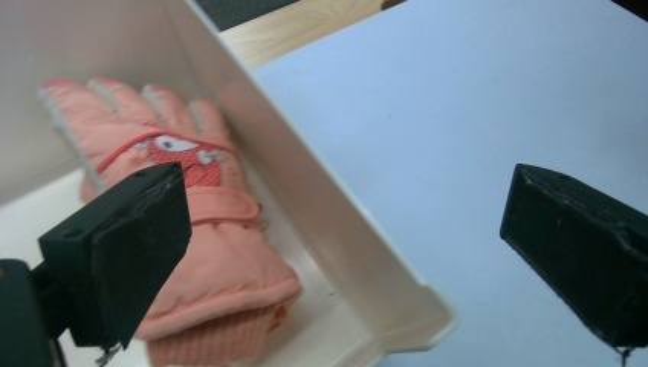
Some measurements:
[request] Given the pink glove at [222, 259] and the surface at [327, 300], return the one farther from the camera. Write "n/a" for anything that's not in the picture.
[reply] surface at [327, 300]
